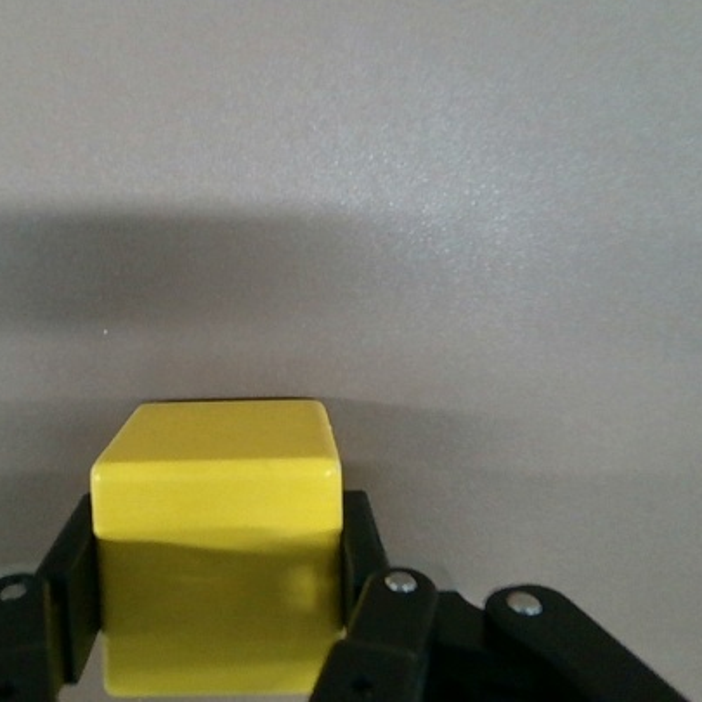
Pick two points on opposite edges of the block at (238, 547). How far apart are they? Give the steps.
Actual size ~ 5.0 cm
Opposite edges: (98, 550), (338, 545)
Apparent size = sqrt((338 - 98)**2 + (550 - 545)**2) = 240 px
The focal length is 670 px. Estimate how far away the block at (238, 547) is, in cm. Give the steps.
Depth = focal length * actual size / apparent size = 670 * 5.0 / 240 = 14.0 cm
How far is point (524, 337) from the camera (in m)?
0.186
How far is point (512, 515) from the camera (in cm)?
18.9
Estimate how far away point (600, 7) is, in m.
0.182
